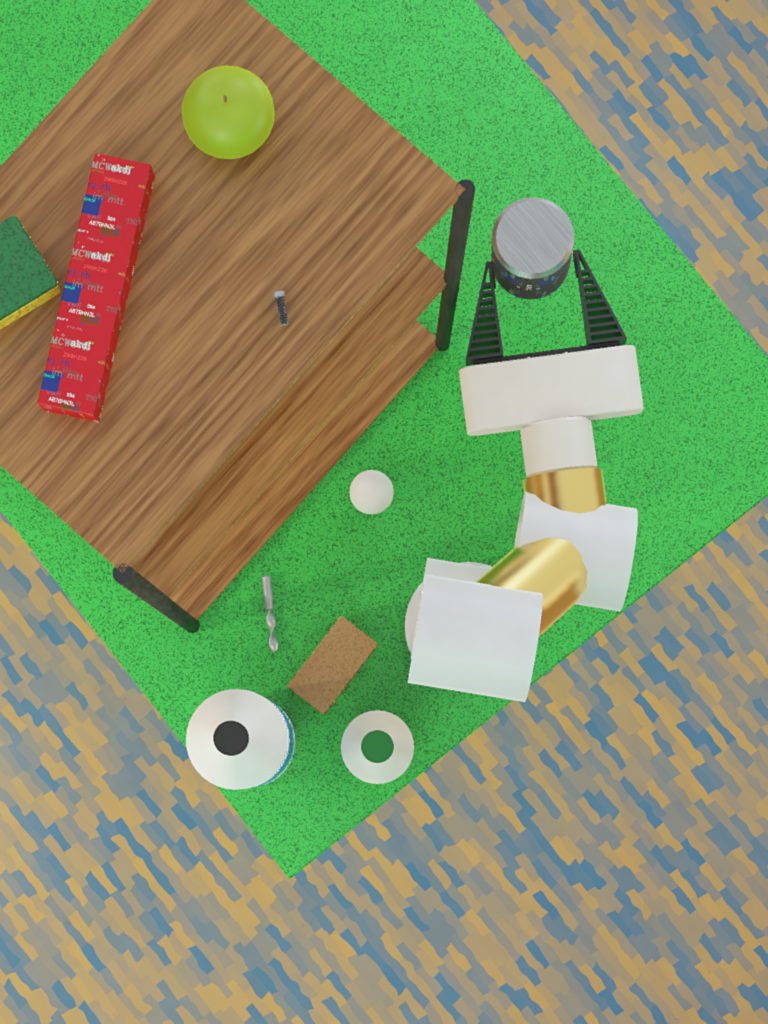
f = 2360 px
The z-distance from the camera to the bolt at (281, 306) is 5.6 ft.
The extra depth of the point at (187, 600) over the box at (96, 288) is 2.1 ft.
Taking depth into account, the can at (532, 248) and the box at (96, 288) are 1.8 ft apart.
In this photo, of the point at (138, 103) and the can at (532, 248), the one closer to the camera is the point at (138, 103).
